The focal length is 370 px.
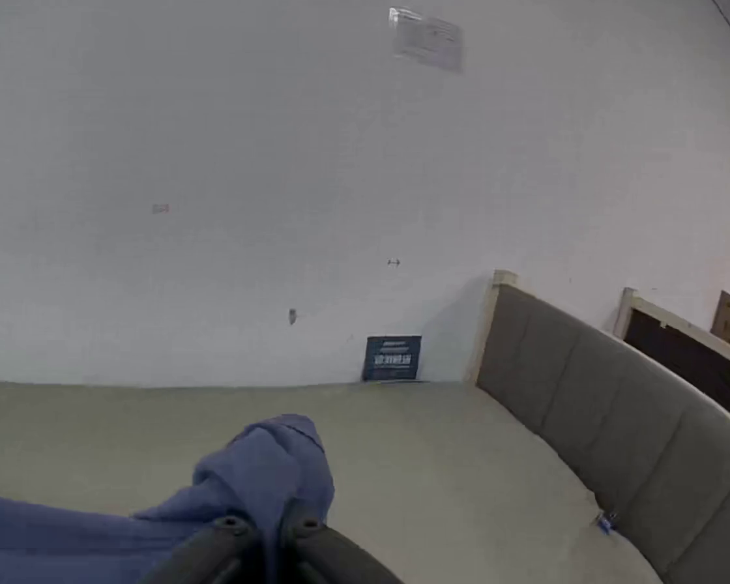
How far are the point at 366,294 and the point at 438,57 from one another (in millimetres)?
709

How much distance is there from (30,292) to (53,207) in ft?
0.804

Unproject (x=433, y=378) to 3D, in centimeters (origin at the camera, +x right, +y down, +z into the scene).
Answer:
(22.8, 27.4, 118.6)

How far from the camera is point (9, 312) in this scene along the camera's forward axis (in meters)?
0.681

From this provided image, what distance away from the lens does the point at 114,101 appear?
67.5cm

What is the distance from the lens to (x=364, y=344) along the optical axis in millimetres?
1070

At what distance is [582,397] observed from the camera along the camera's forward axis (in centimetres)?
72.1

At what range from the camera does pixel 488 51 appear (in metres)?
0.961

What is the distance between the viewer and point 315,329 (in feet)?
3.301

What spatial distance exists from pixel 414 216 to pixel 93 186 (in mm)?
834

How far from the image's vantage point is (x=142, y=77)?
68.5 centimetres

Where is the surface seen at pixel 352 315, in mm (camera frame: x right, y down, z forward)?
(-33, 66, 1034)

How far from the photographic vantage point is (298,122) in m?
0.849

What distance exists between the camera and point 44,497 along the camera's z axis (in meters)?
0.399

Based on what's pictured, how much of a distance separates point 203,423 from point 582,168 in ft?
4.754

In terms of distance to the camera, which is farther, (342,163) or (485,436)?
(342,163)

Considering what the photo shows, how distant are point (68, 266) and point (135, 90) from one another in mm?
480

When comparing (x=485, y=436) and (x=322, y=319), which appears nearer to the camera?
(x=485, y=436)

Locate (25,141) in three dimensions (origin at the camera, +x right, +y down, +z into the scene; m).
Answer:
(-0.799, -0.423, 0.605)

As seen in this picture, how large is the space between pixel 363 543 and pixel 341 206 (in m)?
0.760
